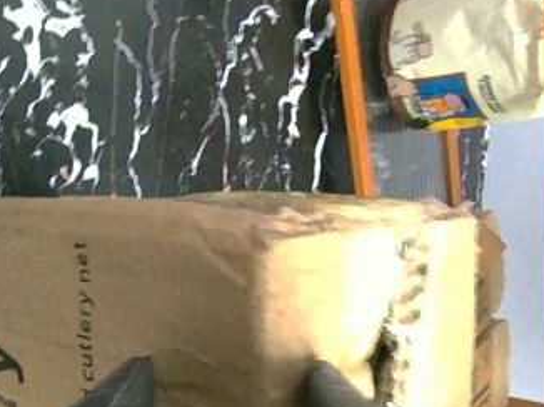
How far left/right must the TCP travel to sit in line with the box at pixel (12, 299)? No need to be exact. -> 6 cm left
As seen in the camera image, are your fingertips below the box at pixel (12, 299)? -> yes
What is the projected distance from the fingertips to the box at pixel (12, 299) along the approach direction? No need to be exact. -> about 4 cm
